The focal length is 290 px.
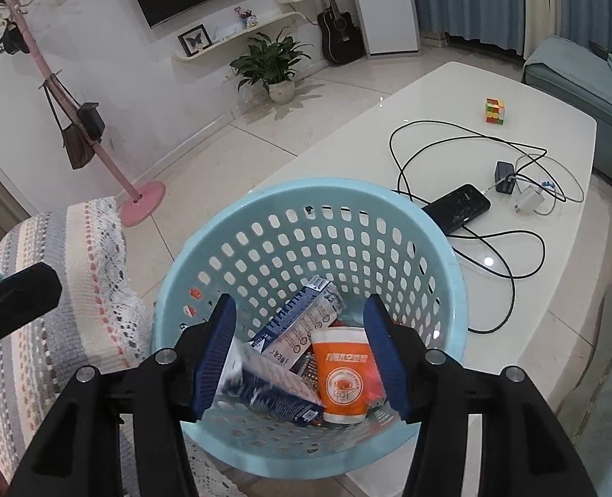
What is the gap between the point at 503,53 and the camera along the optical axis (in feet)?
4.925

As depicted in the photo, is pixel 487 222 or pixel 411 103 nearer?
pixel 487 222

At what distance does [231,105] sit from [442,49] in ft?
6.165

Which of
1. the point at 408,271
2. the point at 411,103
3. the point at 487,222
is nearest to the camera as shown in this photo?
the point at 408,271

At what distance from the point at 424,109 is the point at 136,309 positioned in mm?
855

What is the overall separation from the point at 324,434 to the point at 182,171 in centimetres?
171.6

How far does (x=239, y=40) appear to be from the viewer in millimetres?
1507

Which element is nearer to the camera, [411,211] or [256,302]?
[411,211]

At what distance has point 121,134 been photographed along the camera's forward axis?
1399 millimetres

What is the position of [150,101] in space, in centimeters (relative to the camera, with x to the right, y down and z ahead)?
(-96.0, -89.7, 140.4)

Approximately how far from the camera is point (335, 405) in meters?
0.287

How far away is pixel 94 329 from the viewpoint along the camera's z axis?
0.181 meters

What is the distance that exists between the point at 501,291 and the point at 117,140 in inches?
76.74

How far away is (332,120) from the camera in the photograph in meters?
1.503

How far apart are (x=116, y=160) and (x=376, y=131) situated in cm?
160.1

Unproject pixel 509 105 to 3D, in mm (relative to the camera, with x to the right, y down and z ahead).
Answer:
(646, -438, 647)

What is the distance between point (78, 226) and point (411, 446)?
510 millimetres

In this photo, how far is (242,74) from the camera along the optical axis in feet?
5.144

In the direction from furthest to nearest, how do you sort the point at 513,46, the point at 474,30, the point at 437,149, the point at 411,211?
the point at 474,30
the point at 513,46
the point at 437,149
the point at 411,211

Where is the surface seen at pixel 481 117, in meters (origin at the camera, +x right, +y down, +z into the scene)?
(0.508, -0.370, 0.647)

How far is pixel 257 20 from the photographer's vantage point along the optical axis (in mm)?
1483

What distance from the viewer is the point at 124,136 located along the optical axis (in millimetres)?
1418

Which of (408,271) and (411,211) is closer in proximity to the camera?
(411,211)
